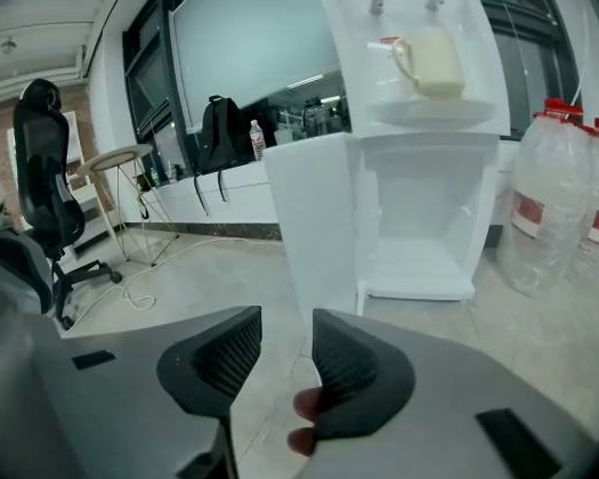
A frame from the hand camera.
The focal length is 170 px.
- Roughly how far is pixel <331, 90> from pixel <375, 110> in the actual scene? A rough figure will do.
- approx. 0.82 metres
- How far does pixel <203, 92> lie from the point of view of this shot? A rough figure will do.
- approx. 0.93 metres
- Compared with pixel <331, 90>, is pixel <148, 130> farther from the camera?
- yes
